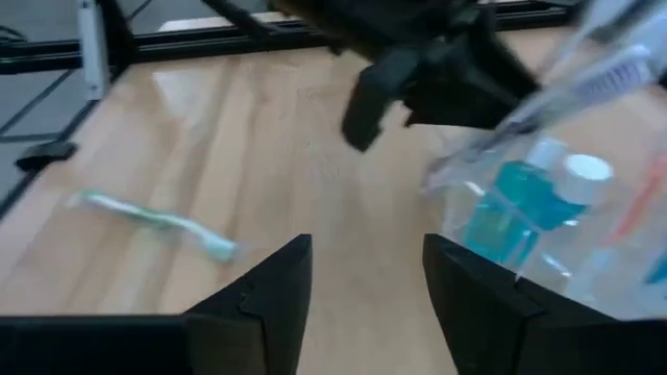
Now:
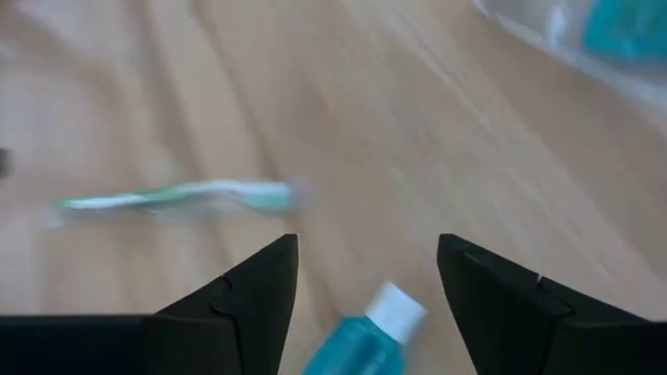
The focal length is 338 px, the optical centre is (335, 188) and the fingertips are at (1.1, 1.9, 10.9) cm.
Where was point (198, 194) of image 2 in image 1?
[176, 225]
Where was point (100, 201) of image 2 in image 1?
[111, 202]
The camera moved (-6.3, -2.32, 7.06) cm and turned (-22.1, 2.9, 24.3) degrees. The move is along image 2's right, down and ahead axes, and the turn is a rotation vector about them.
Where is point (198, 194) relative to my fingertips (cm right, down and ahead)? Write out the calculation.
Same point in image 1: (176, 225)
Lens distortion: small
With the camera's turn undone = (176, 225) rotated by (22.1, -2.9, -24.3) degrees = (158, 164)
Disparity in x = 158 - 198 = -40 px
Pixels from centre = 158 - 335 = -177 px
Depth = (focal length * move right - pixels from centre * move ahead) / disparity = (338 * (-6.3) - (-177) * 7.06) / (-40) = (-2129.4 - (-1249.62)) / (-40) = -879.78 / (-40) = 22.0 cm
Right of the camera = (x - centre x) * depth / focal length = (198 - 335) * 22.0 / 338 = -8.9 cm
Down from the camera = (y - centre y) * depth / focal length = (194 - 188) * 22.0 / 338 = 0.4 cm
From the fingertips = (right, down, depth) - fingertips = (-8.9, 0.4, 22.0) - (1.1, 1.9, 10.9) = (-10.0, -1.5, 11.1) cm
Would the fingertips close on that exact spot? no
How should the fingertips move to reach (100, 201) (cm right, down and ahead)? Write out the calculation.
Same point in image 1: (111, 202)
Lens distortion: small
With the camera's turn undone = (111, 202) rotated by (22.1, -2.9, -24.3) degrees = (84, 171)
Disparity in y = 171 - 201 = -30 px
Pixels from centre = 171 - 188 = -17 px
Depth = (focal length * move down - pixels from centre * move ahead) / disparity = (338 * (-2.32) - (-17) * 7.06) / (-30) = (-784.16 - (-120.02)) / (-30) = -664.14 / (-30) = 22.1 cm
Right of the camera = (x - centre x) * depth / focal length = (100 - 335) * 22.1 / 338 = -15.4 cm
Down from the camera = (y - centre y) * depth / focal length = (201 - 188) * 22.1 / 338 = 0.9 cm
From the fingertips = (right, down, depth) - fingertips = (-15.4, 0.9, 22.1) - (1.1, 1.9, 10.9) = (-16.5, -1.0, 11.2) cm
Would the fingertips close on that exact spot? no
